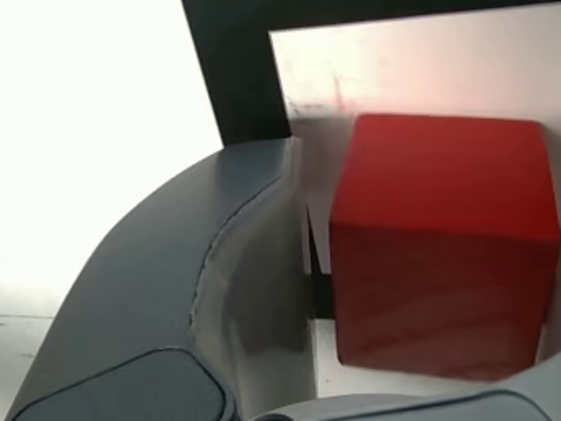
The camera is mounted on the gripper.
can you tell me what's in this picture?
it's a close-up of a red cube next to a gray gripper, on a pale surface with black strips across it.
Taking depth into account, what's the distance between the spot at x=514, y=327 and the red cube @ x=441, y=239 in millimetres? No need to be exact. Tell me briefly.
Around 23mm, point to point.
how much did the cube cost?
i can't tell its price from a photo.
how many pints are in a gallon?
eight pints
